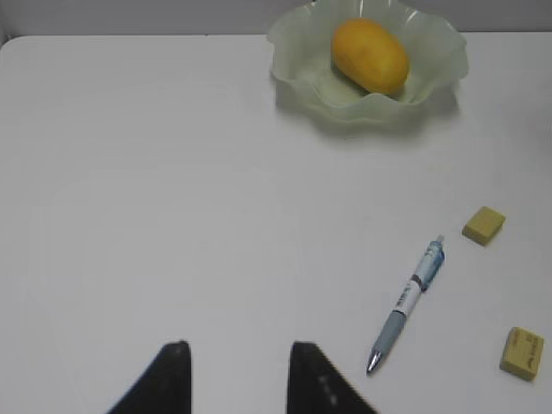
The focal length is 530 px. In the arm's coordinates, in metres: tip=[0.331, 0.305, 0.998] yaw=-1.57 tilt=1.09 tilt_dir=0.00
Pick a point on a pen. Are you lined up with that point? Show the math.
Pen: pixel (433, 258)
Where the gripper would land if lowered vertically: below the image
Gap right in the image ≈ 0.166 m
Gap up in the image ≈ 0.220 m
Image right, in the arm's axes = (cos(yaw), sin(yaw)) = (cos(-1.57), sin(-1.57)) = (0.001, -1.000)
Image up, in the arm's axes = (-sin(yaw), cos(yaw)) = (1.000, 0.001)
Move = gap right * image right + gap up * image up = 0.166 * (0.001, -1.000) + 0.220 * (1.000, 0.001) = (0.220, -0.166) m
Goal = tip + move = (0.331, 0.305) + (0.220, -0.166) = (0.551, 0.139) m
Length of the move = sqrt(0.220^2 + (-0.166)^2) = 0.276 m
Lined up (within 0.02 m)? 0.276 >= 0.02, so no
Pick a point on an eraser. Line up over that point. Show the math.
Eraser: pixel (523, 348)
Where the gripper would land if lowered vertically: below the image
Gap right in the image ≈ 0.209 m
Gap up in the image ≈ 0.138 m
Image right, in the arm's axes = (cos(yaw), sin(yaw)) = (cos(-1.57), sin(-1.57)) = (0.001, -1.000)
Image up, in the arm's axes = (-sin(yaw), cos(yaw)) = (1.000, 0.001)
Move = gap right * image right + gap up * image up = 0.209 * (0.001, -1.000) + 0.138 * (1.000, 0.001) = (0.138, -0.209) m
Goal = tip + move = (0.331, 0.305) + (0.138, -0.209) = (0.469, 0.096) m
Length of the move = sqrt(0.138^2 + (-0.209)^2) = 0.250 m
Lined up before the move (within 0.02 m)? 0.250 >= 0.02, so no
